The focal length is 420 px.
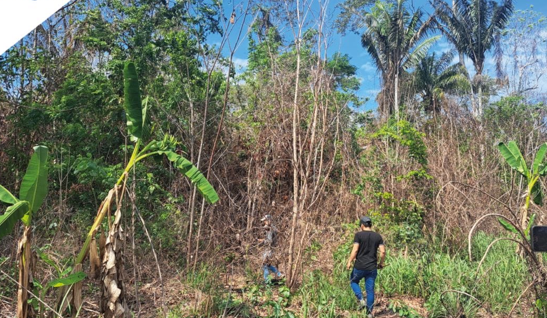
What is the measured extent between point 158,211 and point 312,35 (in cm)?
508

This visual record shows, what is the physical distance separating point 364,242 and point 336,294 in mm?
886

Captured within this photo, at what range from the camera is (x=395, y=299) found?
6595 millimetres

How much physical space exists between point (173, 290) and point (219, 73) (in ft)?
18.8

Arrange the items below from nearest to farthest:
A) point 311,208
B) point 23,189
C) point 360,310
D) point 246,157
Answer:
point 23,189, point 360,310, point 311,208, point 246,157

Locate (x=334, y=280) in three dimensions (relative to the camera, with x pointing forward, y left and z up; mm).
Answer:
(6691, -981, -1939)

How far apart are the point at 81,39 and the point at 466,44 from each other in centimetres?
1981

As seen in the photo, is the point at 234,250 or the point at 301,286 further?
the point at 234,250

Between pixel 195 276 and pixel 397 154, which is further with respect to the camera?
pixel 397 154

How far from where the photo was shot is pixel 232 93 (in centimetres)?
1179

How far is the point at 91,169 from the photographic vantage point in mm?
7980

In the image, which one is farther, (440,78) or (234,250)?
(440,78)

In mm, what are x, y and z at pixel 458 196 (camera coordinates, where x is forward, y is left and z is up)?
(9055, -4037, -814)

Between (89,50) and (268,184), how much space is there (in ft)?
18.2

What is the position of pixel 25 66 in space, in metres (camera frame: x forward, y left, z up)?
(9.26, 5.49, 2.06)

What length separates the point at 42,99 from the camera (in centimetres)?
967

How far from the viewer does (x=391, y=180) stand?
30.0 ft

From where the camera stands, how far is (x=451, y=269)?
22.3ft

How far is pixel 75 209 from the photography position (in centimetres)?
909

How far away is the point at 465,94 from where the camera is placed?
1737cm

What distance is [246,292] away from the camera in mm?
6727

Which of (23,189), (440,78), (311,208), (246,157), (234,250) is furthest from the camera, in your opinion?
(440,78)

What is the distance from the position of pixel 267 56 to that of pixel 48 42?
6.00 meters
